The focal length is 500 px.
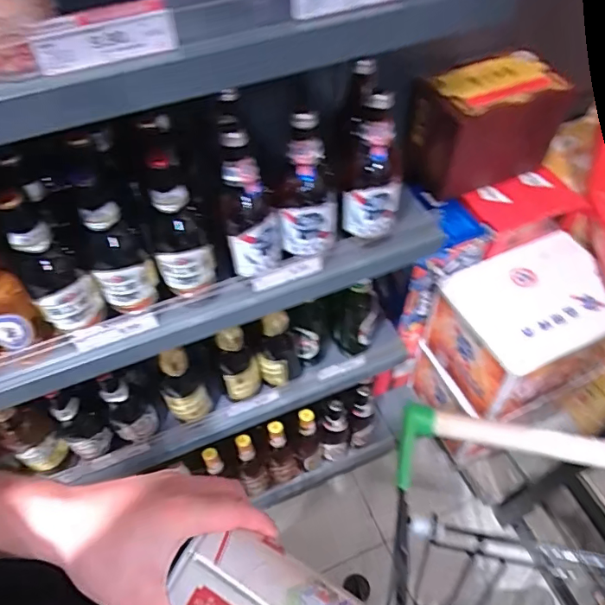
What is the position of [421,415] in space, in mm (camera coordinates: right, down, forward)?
(129, 122, 542)

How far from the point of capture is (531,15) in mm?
1007

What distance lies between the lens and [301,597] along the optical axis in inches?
13.55

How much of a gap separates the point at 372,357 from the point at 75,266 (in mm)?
623

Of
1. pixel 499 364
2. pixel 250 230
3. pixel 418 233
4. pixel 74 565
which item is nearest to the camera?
pixel 74 565

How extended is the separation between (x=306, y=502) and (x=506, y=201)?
0.998 meters

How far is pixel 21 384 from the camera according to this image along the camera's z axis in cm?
63.5

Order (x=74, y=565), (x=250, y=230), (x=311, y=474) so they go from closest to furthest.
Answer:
(x=74, y=565)
(x=250, y=230)
(x=311, y=474)

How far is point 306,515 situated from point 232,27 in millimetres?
1362

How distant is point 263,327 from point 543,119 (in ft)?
2.323

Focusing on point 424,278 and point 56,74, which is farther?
point 424,278

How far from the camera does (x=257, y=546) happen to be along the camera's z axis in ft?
1.204

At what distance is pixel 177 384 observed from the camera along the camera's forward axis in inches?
34.32

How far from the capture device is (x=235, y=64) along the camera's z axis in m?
0.431

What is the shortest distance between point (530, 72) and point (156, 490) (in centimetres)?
101.5

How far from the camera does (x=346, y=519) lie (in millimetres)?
1459

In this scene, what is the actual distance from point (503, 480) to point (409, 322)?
20.79 inches

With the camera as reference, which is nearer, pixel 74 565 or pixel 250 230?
pixel 74 565

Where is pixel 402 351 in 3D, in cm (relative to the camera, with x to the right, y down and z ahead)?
(20.4, 10.0, 102.3)

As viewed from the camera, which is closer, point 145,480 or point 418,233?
point 145,480

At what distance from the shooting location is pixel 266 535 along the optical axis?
38.4 cm

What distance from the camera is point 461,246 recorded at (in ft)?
3.383

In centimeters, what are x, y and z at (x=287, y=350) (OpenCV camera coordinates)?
(-2.7, 8.6, 90.0)
